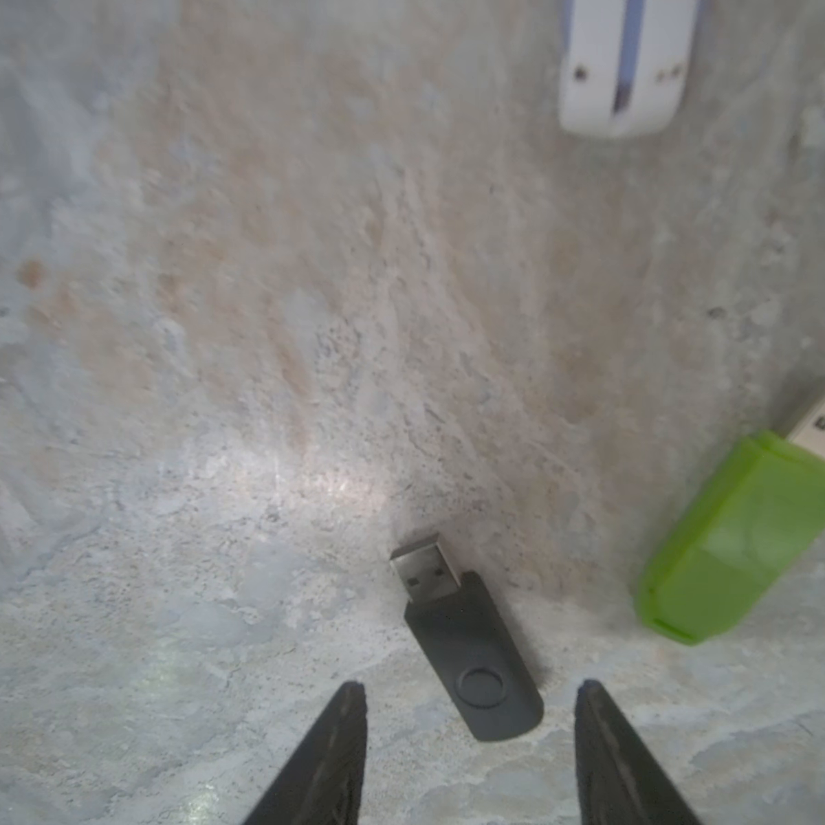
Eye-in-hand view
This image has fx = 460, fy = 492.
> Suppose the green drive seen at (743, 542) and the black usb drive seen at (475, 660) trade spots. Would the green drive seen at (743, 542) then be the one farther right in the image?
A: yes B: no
B
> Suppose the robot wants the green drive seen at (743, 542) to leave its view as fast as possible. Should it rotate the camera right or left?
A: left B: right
A
